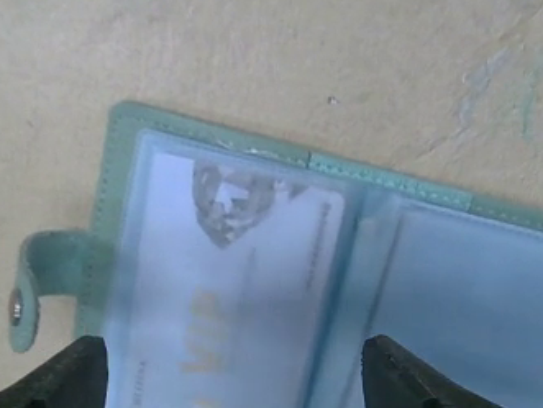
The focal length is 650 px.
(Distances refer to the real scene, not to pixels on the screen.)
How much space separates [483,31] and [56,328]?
0.15 metres

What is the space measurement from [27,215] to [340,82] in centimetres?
10.3

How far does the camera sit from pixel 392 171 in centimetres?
17.4

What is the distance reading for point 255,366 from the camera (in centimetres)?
18.4

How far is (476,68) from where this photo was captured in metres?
0.17

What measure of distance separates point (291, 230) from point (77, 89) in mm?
74

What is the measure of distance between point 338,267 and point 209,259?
3.6 centimetres

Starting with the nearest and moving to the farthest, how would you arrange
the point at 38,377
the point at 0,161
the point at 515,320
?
the point at 38,377, the point at 515,320, the point at 0,161

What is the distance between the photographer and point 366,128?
17.4 centimetres

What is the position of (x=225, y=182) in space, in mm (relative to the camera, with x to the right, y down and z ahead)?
(-13, -5, 175)

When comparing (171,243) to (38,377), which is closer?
(38,377)

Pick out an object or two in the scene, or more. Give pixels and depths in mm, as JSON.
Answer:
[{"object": "pale card", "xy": [491, 313], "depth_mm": 165}, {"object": "printed card", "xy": [220, 292], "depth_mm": 182}]

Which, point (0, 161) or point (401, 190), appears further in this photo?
point (0, 161)

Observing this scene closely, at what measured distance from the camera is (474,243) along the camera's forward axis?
0.531ft

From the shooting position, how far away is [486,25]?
0.17 meters

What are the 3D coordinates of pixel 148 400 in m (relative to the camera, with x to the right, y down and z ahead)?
(-0.038, 0.061, 0.192)

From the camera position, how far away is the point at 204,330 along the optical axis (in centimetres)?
18.5

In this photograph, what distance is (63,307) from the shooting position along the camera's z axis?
200 millimetres
